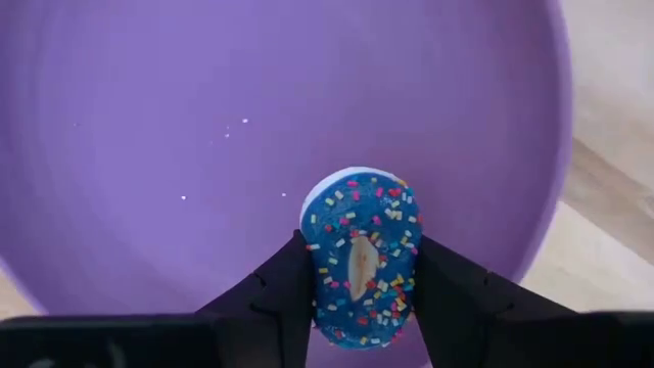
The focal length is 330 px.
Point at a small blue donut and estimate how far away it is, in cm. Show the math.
Location: (360, 218)
Opposite edges: (361, 168), (361, 349)
Span in pixels = 349 − 168 = 181 px
Physical span ≈ 4.7 cm
Distance from the camera = focal length × physical span / span in pixels = 330 × 4.7 / 181 = 8.6 cm
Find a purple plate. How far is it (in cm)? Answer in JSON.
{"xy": [187, 106], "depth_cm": 11.9}
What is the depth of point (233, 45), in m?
0.11
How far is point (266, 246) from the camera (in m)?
0.13
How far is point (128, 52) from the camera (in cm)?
11.7
